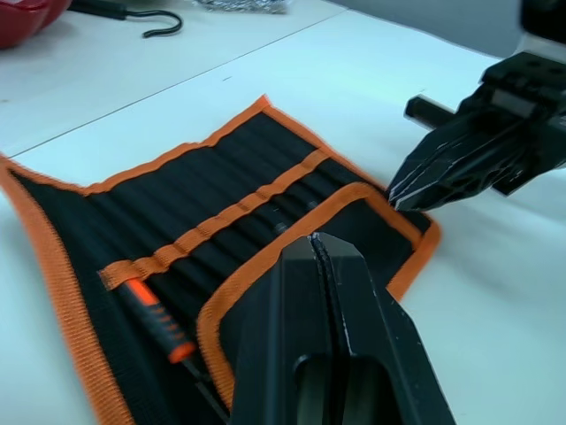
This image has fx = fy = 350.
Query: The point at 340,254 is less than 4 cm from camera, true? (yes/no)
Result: no
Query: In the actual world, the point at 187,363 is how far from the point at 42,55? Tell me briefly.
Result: distance from the point at 187,363 to the point at 42,55 is roughly 35.4 cm
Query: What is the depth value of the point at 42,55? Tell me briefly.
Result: From where the picture was taken, the point at 42,55 is about 33.8 cm away.
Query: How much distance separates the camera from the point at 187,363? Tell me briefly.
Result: The point at 187,363 is at a depth of 13.8 cm.
